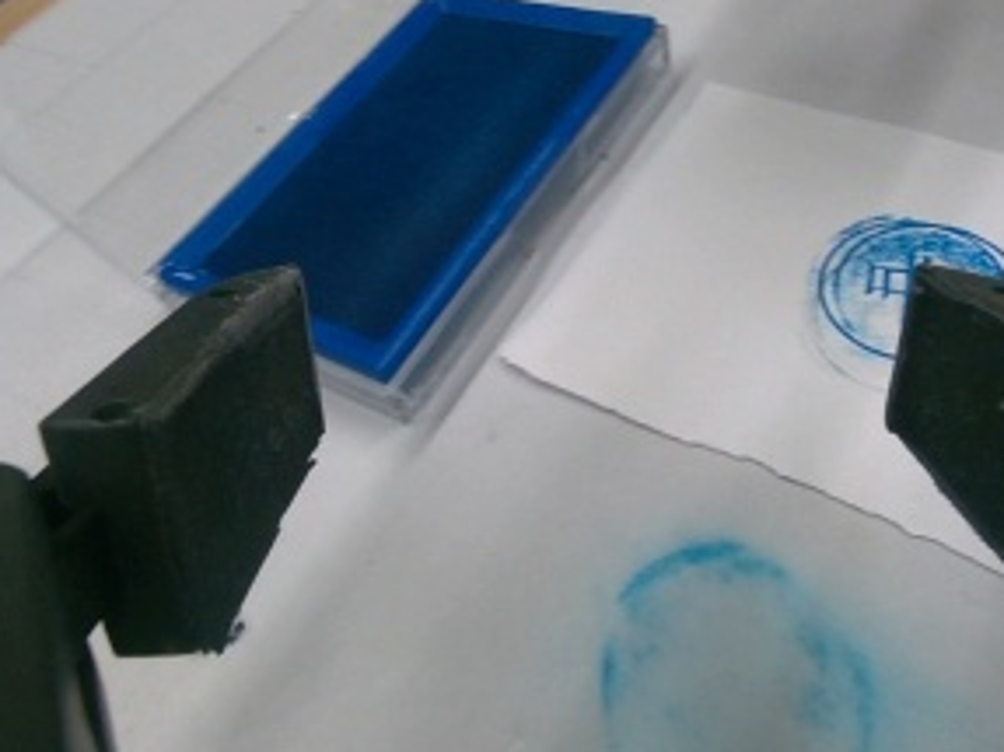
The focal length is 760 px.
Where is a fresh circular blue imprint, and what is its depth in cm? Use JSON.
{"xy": [739, 697], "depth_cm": 12.8}
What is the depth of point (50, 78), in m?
0.310
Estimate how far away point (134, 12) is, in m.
0.329
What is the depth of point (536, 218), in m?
0.194
